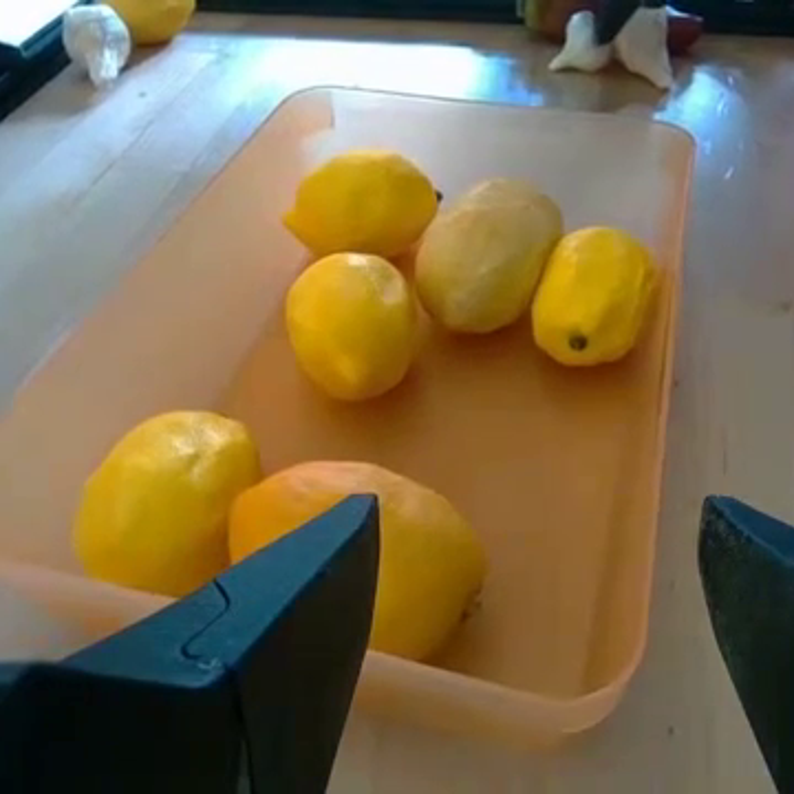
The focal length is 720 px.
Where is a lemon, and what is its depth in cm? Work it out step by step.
Location: (179, 464)
Edge pixels: (92, 471), (224, 521)
Apparent size = √((224 − 92)² + (521 − 471)²) = 141 px
True size ≈ 4.2 cm
Depth = focal length × true size / apparent size = 720 × 4.2 / 141 = 21.4 cm
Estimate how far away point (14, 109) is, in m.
0.47
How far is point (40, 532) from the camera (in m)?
0.22
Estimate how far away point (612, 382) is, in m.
0.29
